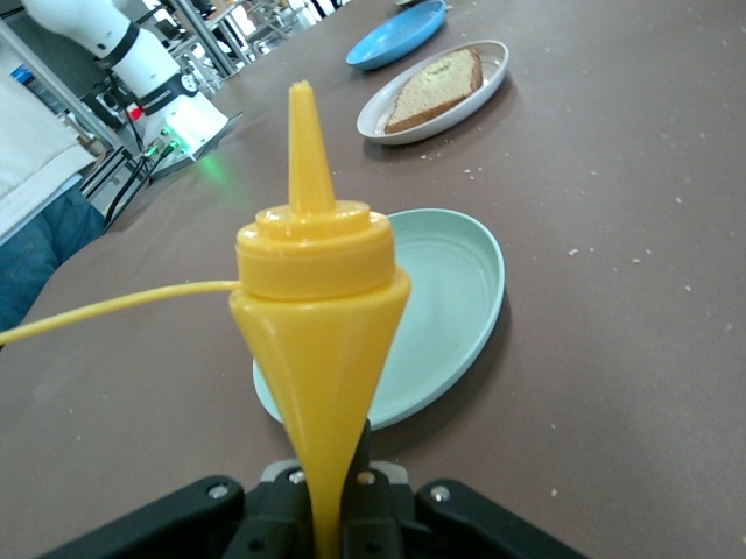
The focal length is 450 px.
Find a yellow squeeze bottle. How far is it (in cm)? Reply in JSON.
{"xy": [317, 308], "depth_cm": 9.9}
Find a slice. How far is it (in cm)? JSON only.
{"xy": [451, 78], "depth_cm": 53.4}
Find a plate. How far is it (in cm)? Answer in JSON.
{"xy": [449, 255], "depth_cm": 34.2}
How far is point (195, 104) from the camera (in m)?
1.016
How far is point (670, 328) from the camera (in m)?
0.229
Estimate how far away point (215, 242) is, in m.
0.611
